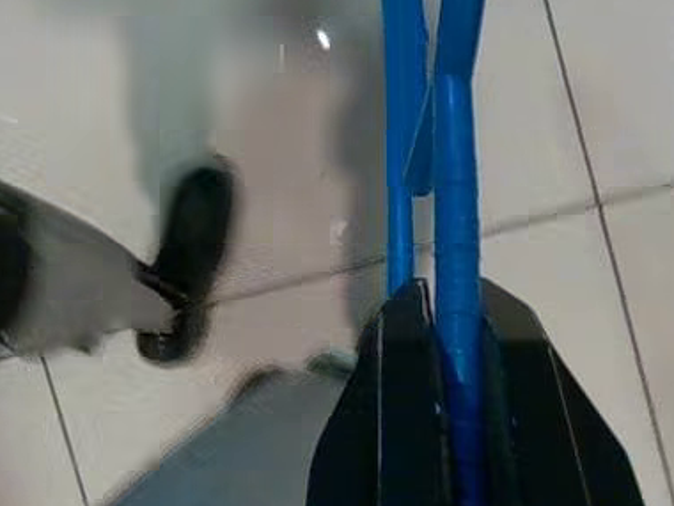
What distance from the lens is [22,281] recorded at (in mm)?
369

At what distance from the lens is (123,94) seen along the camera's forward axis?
713mm

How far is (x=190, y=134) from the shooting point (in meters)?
0.702

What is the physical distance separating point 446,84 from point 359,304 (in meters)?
0.595

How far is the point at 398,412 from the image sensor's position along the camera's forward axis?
0.074 m

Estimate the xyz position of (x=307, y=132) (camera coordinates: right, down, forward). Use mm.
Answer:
(-27, -117, 686)

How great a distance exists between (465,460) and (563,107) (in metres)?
0.605

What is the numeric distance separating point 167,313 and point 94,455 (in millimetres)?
239

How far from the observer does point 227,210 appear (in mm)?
681

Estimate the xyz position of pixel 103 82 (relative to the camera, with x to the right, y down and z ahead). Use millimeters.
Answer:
(-231, -170, 717)

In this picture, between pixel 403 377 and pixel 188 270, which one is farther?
pixel 188 270

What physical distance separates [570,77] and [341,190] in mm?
237

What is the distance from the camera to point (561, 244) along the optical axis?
633 millimetres

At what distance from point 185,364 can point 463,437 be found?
26.59 inches

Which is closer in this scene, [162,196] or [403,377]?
[403,377]

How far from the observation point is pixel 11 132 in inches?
29.20

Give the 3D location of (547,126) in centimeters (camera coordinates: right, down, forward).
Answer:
(19.3, -11.5, 63.2)

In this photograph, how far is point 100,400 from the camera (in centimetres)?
74.7

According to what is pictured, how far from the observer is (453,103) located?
8.8cm

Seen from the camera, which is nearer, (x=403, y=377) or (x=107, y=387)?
(x=403, y=377)

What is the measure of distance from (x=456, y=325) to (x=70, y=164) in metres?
0.711
